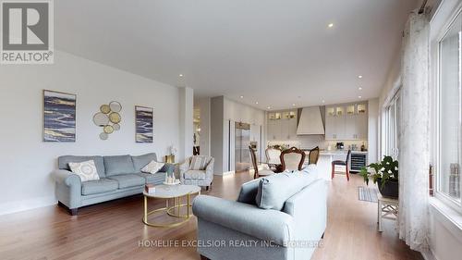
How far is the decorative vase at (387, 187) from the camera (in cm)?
276.8
